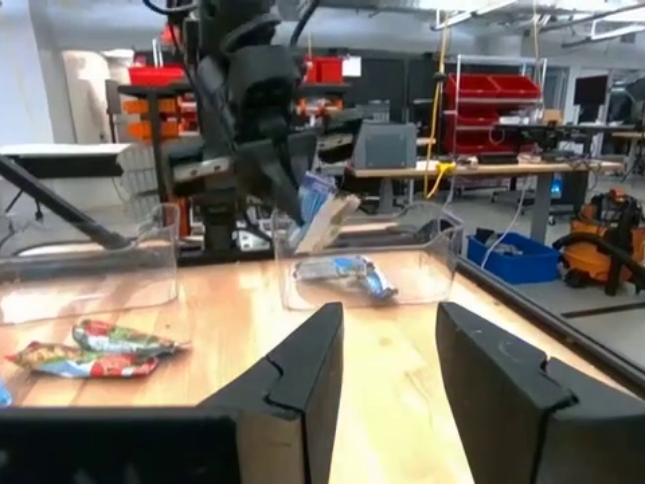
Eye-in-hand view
1. Is the spot at (x=235, y=221) nearer to the camera than the spot at (x=563, y=32), or the other way round?
The spot at (x=235, y=221)
2. distance from camera to the spot at (x=376, y=315)?
55 centimetres
3. Let me know the depth of the spot at (x=62, y=167).
328 centimetres
4. From where this photo was taken, how far away is the spot at (x=28, y=116)?
483 centimetres
